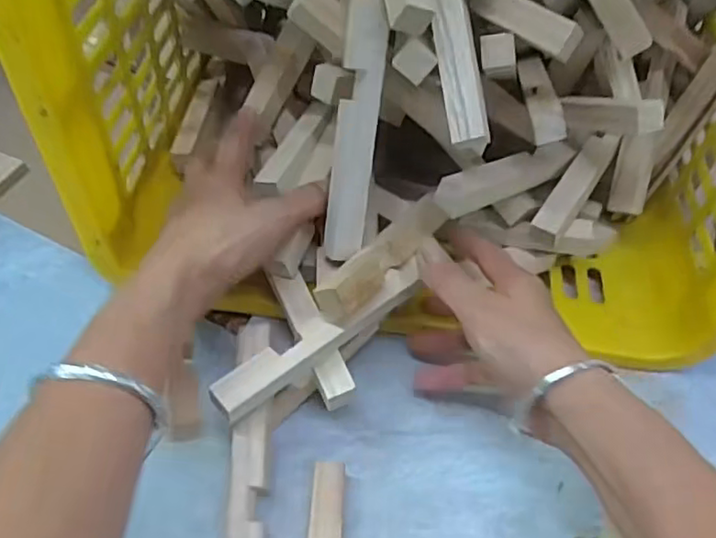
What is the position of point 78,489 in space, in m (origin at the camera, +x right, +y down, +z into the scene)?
(-0.100, 0.079, 0.226)

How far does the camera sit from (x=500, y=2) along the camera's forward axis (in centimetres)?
34.9

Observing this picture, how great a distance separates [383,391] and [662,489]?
19.1 cm

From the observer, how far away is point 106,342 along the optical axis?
0.915ft

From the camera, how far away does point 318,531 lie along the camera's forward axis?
33.7 cm

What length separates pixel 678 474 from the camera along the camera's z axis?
250 millimetres

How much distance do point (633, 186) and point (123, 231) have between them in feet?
1.16

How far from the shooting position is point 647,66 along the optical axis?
0.44 meters

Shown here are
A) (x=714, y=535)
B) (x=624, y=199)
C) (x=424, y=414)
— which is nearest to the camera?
(x=714, y=535)

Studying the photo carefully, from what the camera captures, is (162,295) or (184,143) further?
(184,143)

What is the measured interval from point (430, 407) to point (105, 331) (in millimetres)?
212

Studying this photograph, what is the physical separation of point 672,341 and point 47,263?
438 millimetres

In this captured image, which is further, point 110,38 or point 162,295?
point 110,38

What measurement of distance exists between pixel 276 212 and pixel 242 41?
177mm

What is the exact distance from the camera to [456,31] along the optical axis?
0.35m

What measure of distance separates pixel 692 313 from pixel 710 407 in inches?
2.58

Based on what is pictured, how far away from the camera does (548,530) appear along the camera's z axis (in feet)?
1.19

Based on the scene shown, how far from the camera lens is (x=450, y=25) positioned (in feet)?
1.14

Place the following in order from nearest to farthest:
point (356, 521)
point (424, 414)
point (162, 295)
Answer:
point (162, 295) → point (356, 521) → point (424, 414)

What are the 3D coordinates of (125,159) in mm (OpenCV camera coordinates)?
(-150, -71, 411)

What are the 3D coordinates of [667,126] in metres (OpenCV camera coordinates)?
(0.215, -0.099, 0.434)

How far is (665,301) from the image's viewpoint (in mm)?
441

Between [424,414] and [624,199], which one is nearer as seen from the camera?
[424,414]
